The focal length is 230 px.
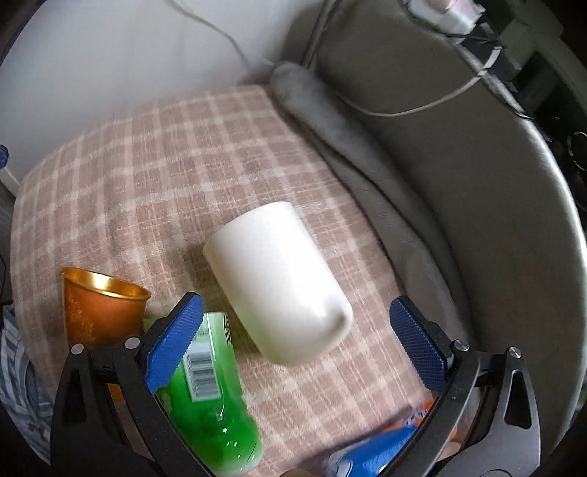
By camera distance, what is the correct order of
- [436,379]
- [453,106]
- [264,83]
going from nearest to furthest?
1. [436,379]
2. [453,106]
3. [264,83]

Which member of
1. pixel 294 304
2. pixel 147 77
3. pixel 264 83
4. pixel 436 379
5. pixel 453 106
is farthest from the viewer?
pixel 264 83

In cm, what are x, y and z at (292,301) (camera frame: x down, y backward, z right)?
(3.9, -12.2, -0.1)

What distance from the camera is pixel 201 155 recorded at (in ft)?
0.71

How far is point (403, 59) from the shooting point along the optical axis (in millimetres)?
161

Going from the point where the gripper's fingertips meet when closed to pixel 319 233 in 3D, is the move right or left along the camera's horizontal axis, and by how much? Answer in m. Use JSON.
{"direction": "right", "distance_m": 0.023}

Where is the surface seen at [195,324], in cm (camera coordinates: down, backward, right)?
(4.5, -9.7, -4.9)

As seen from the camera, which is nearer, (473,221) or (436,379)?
(436,379)

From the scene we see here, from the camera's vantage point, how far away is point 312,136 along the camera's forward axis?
258 mm

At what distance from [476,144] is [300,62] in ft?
1.08

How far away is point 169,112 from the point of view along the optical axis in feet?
0.76

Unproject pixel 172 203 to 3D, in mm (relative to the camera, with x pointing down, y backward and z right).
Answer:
(-27, -188, -114)

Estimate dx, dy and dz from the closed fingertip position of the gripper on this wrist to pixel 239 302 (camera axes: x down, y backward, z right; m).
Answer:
(0.007, -0.003, -0.035)

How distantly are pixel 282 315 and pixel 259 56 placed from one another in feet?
1.24

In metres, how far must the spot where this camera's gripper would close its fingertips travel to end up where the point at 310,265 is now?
0.02

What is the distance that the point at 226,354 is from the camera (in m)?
0.12

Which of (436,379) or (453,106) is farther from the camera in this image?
(453,106)

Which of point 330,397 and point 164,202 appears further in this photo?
point 164,202

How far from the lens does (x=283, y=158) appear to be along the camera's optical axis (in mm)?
242

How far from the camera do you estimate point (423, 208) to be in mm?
209

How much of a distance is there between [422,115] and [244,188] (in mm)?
194

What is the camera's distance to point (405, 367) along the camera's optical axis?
19.0 centimetres

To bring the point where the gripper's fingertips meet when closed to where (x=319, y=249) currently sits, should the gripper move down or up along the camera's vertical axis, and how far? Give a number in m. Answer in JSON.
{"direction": "up", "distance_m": 0.020}

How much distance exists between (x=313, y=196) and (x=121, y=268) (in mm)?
200

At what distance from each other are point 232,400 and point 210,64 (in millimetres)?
410

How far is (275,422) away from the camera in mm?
142

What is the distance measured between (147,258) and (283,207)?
126mm
